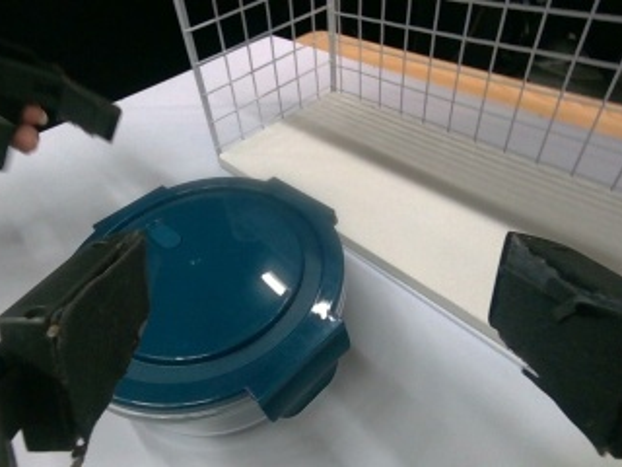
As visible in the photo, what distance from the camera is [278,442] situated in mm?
212

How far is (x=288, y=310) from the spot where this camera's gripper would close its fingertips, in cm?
8.0

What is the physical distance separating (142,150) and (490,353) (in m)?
0.36

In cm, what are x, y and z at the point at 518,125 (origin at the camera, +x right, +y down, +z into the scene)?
(18.4, -9.6, 39.1)

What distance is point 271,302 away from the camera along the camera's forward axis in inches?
7.47

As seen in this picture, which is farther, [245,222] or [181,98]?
[181,98]

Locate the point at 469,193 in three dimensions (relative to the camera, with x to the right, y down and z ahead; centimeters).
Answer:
(11.5, -2.9, 31.7)

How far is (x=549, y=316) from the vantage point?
7.8 cm

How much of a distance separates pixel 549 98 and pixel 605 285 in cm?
42.0

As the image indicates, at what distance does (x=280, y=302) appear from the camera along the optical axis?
190 millimetres

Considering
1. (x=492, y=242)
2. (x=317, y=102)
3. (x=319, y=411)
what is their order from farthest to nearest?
(x=317, y=102) > (x=492, y=242) > (x=319, y=411)

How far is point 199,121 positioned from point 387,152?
218mm

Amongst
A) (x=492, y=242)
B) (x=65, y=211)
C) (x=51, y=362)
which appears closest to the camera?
(x=51, y=362)

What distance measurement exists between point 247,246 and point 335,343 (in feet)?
0.22

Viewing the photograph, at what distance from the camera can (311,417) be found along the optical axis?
220 mm

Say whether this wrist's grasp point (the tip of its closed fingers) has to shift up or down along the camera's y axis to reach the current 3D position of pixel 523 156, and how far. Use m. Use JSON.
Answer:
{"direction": "up", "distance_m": 0.069}

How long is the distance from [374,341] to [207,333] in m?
0.11

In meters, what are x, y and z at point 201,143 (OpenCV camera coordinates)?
(-0.113, -0.092, 0.424)

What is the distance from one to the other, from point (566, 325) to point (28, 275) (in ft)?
1.15

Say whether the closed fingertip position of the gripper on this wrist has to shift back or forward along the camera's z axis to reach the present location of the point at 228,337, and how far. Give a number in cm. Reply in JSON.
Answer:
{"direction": "forward", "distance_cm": 6.4}

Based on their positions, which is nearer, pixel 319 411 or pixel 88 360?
pixel 88 360

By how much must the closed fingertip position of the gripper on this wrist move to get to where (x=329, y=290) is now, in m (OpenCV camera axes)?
(0.009, 0.018, 0.083)

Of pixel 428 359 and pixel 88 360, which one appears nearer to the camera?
pixel 88 360

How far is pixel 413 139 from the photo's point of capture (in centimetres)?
37.5

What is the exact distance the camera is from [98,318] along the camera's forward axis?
0.07 meters

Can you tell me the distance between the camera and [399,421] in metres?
0.22

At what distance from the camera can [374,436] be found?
0.21 metres
